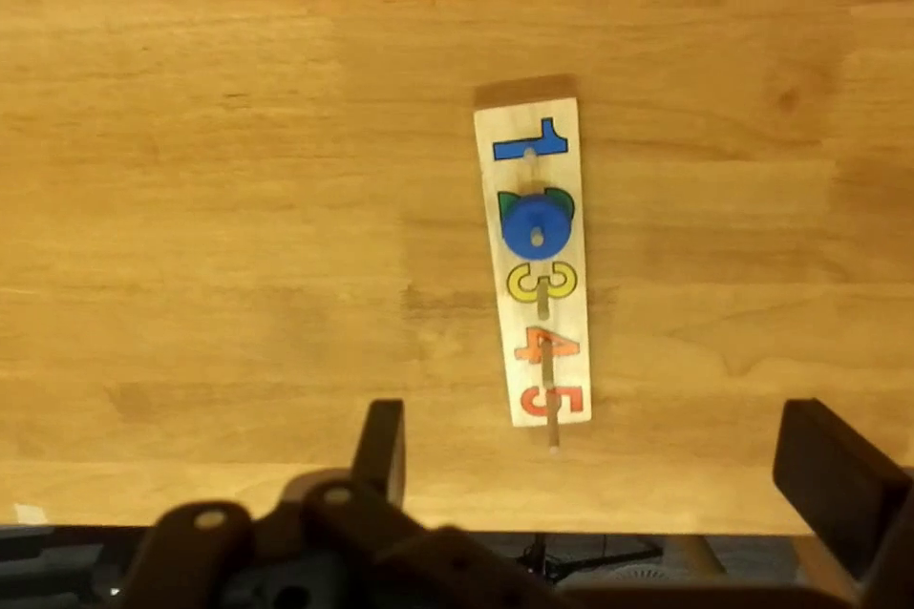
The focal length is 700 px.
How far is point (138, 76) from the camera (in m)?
0.368
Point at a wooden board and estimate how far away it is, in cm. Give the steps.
Location: (575, 315)
Opposite edges: (493, 270), (586, 265)
Size in the image = √((586 - 493)² + (270 - 265)²) = 93 px
Physical size ≈ 5.4 cm
Depth = focal length × physical size / size in the image = 700 × 5.4 / 93 = 40.6 cm
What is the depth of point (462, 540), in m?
0.095
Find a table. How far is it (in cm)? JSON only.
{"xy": [191, 287], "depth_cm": 44.0}
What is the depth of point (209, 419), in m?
0.501
